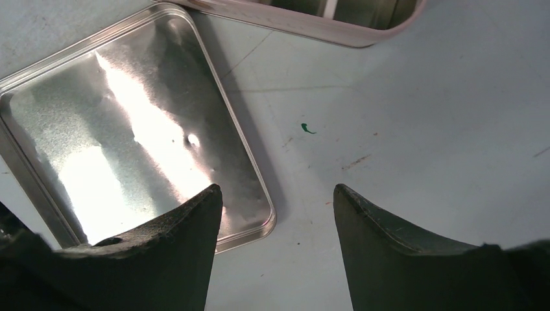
How far in front of the end effector tip, along its axis, is the silver rectangular tin lid near (130, 142)? In mm, please.
=> 67 millimetres
I need to center on the silver rectangular tin lid near (130, 142). Shift left or right?
=> left
